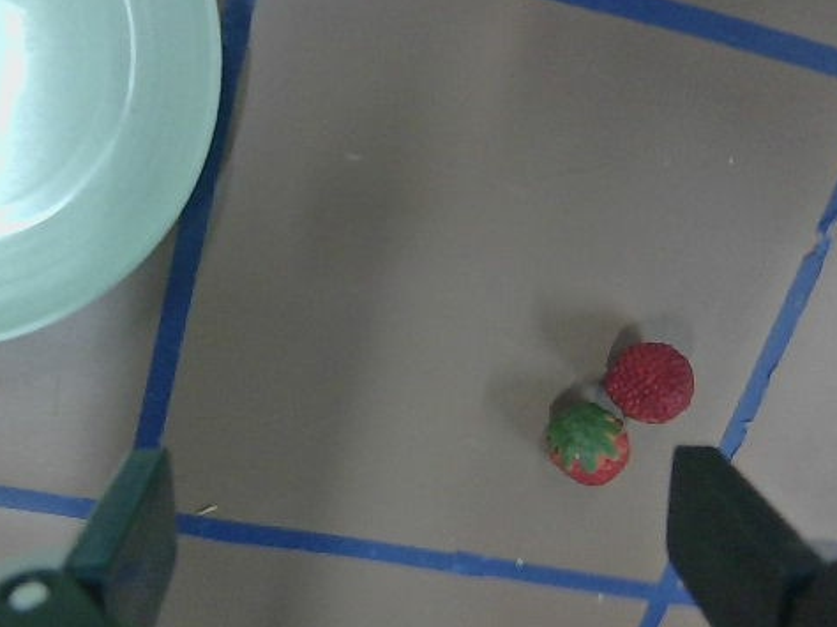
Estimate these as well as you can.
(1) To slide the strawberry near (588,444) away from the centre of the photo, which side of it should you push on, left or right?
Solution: left
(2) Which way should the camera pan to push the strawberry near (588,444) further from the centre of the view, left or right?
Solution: left
